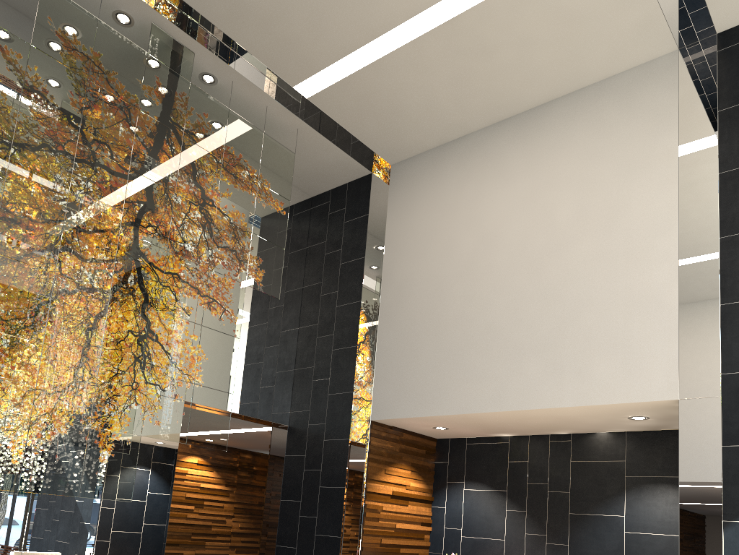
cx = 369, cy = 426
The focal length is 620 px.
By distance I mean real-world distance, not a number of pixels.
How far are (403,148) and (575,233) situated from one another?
2.50 meters

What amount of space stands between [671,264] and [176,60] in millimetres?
4809

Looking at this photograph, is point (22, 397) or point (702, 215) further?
point (702, 215)

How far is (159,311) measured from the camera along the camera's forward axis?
5.54 m

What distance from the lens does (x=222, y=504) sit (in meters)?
10.6

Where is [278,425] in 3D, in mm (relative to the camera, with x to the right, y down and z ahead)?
(-1161, -24, 7915)

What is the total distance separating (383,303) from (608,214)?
102 inches

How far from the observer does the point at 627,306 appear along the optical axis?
5.34 m

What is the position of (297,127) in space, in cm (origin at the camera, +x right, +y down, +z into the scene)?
(-80, -334, 695)

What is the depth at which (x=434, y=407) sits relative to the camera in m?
6.48

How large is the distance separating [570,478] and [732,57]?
4023 mm

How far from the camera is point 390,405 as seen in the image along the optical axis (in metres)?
6.87

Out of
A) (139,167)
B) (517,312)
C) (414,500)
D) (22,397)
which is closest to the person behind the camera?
(22,397)

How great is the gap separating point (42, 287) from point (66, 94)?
1.61m

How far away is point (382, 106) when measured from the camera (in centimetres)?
649

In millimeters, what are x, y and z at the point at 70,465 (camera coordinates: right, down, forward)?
(-2349, 297, 4887)

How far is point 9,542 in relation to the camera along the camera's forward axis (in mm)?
5367

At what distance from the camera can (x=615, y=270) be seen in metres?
5.47

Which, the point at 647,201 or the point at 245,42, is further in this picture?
the point at 245,42

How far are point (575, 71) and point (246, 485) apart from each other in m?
7.91

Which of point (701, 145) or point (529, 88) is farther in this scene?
point (529, 88)

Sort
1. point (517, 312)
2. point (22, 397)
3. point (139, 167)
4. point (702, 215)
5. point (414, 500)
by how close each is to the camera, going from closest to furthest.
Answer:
point (22, 397)
point (702, 215)
point (139, 167)
point (517, 312)
point (414, 500)

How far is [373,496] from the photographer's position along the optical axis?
6961 millimetres
